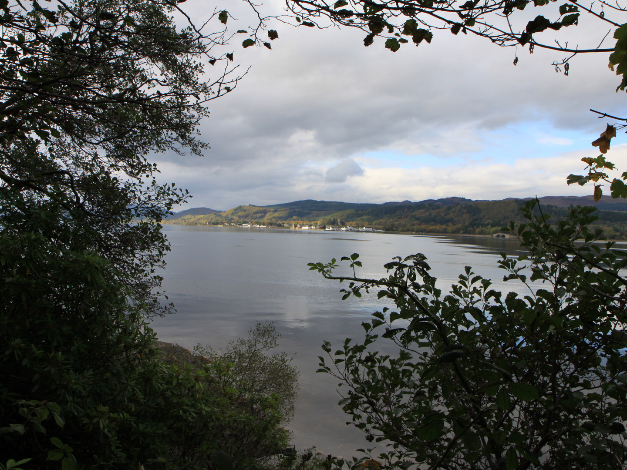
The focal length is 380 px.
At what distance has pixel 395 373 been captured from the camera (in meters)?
2.28

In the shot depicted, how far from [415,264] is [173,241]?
235 ft

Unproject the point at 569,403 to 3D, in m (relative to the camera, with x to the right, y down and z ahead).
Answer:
(1.10, 0.72, 1.58)

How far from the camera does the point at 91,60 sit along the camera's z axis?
3.49 metres

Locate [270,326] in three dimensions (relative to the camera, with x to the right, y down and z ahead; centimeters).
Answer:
(-84, 178, 737)

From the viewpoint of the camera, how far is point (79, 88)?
3.35m

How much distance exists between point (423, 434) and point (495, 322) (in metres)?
1.35

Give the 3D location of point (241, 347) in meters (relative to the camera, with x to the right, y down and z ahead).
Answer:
(-1.37, 2.15, 7.19)

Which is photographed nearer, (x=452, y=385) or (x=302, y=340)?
(x=452, y=385)

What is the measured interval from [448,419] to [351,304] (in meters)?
20.3

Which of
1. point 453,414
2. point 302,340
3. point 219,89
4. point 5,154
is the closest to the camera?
point 453,414

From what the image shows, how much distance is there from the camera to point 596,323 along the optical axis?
2.12 meters

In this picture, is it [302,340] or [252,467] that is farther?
[302,340]

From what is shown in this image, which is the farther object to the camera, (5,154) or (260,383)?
(260,383)

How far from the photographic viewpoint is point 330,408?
8.05m

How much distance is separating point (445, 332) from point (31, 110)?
4252 millimetres

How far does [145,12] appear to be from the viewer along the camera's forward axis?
18.7 feet

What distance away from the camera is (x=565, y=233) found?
2305 mm

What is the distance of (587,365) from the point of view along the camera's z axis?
1.97 metres

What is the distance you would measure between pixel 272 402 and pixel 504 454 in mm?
2379

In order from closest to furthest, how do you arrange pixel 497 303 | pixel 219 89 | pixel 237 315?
pixel 497 303
pixel 219 89
pixel 237 315

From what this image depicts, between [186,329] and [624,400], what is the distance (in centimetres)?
1479

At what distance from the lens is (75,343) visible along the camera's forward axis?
88.7 inches
